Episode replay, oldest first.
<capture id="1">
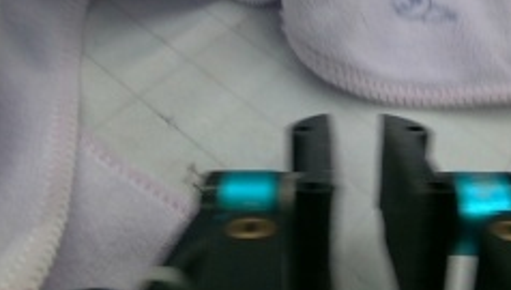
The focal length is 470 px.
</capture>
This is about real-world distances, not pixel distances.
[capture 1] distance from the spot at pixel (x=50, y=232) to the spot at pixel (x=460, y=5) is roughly 14.0 cm
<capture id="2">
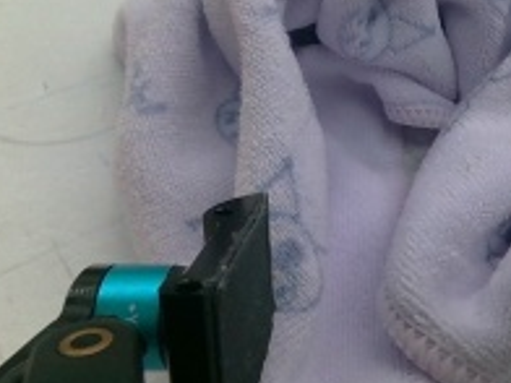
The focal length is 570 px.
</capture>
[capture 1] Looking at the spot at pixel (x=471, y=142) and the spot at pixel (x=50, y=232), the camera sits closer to the spot at pixel (x=50, y=232).
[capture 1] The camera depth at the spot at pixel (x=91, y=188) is 12.4 cm.
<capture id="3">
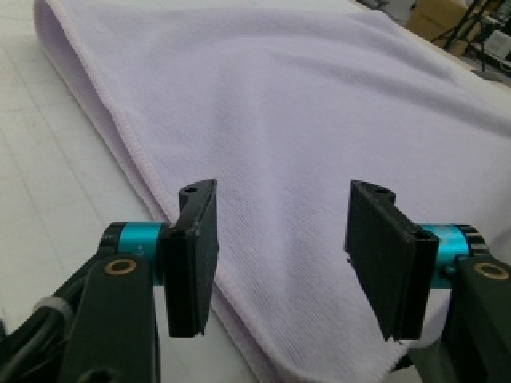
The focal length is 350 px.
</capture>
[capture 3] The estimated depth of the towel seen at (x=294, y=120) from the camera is 23.2 cm.
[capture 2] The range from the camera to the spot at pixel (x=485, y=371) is 9.1 cm.
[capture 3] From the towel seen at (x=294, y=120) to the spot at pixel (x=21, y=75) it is 16.5 cm.
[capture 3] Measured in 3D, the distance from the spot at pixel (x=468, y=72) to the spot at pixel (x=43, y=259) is 48.4 cm.
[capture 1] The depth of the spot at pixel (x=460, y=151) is 13.4 cm.
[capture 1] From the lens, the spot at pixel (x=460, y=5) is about 15.2 cm away.
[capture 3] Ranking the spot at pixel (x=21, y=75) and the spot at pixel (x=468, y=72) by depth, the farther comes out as the spot at pixel (x=468, y=72).
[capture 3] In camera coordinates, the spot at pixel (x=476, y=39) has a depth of 266.8 cm.
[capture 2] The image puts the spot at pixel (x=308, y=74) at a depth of 17.4 cm.
